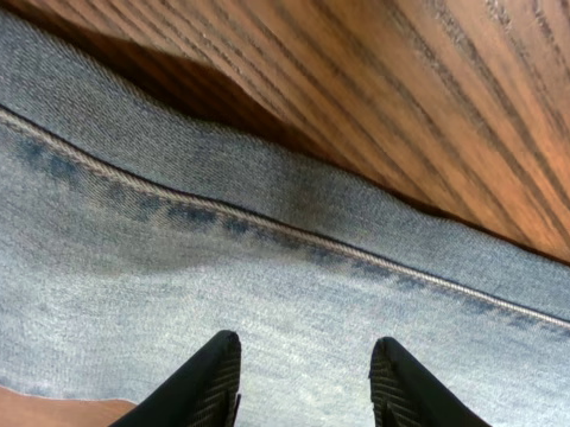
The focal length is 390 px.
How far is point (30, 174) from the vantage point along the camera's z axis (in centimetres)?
10.3

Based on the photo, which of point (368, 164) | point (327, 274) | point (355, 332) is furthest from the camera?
point (355, 332)

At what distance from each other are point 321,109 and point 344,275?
0.056 m

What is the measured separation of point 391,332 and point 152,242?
0.298 feet

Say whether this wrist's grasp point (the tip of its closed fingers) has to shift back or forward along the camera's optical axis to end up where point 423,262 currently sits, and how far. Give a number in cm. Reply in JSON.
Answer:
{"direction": "forward", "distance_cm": 2.2}

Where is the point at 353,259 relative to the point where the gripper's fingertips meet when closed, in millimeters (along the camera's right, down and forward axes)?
(16, -20, 21)

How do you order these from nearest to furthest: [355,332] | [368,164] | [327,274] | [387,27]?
[387,27] → [368,164] → [327,274] → [355,332]

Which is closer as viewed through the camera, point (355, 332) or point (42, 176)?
point (42, 176)

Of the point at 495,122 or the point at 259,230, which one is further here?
the point at 259,230

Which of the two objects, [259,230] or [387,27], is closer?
[387,27]

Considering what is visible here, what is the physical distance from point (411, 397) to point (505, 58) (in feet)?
0.225

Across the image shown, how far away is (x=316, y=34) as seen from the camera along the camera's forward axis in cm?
7.7

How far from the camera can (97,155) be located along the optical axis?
9.8cm

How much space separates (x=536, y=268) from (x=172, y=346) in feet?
0.442

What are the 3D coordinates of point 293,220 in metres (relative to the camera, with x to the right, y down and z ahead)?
(0.003, 0.002, 0.108)

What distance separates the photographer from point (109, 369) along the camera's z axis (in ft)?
0.559

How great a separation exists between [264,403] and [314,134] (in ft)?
0.493

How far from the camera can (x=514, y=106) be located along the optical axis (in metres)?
0.082

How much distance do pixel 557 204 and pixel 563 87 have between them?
0.114 feet

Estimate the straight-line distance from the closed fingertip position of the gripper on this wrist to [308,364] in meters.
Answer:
0.073

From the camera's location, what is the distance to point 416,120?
3.43 inches

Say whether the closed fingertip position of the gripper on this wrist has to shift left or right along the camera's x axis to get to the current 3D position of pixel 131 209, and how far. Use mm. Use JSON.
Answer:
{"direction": "left", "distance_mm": 46}

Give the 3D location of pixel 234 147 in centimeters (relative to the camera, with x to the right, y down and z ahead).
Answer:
(-1.2, -1.6, 9.6)

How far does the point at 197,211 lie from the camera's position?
0.106 m

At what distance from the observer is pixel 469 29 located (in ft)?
0.241

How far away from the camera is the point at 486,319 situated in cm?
13.3

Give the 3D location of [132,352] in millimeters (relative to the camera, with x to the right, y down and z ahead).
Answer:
(-62, 57, 161)
